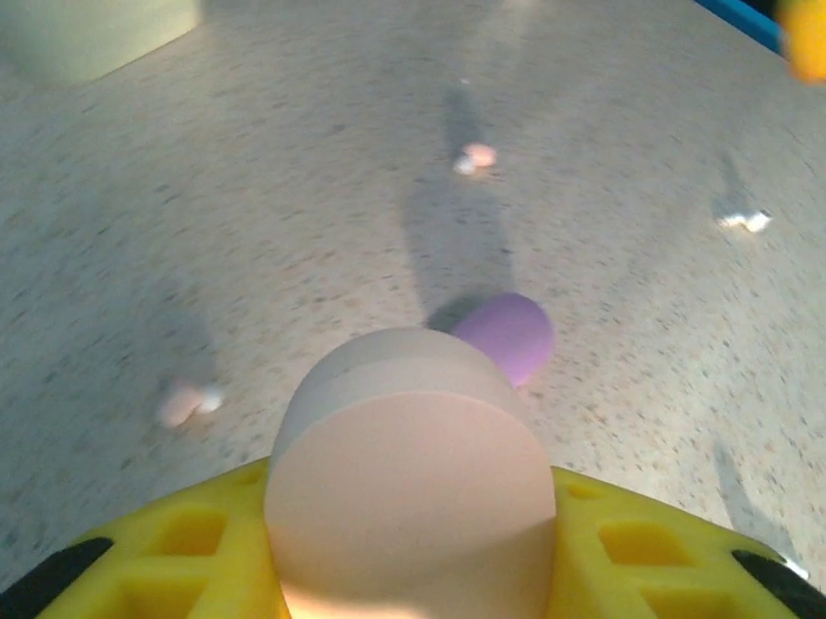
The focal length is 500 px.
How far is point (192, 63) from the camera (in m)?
0.31
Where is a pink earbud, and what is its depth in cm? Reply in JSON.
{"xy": [476, 157], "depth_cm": 30.9}
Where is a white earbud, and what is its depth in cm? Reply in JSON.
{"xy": [745, 222], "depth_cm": 34.6}
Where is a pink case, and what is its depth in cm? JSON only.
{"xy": [411, 503], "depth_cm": 6.3}
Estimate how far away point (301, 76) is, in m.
0.33
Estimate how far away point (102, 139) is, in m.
0.27
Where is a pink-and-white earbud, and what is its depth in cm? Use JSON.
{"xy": [187, 404], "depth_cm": 20.9}
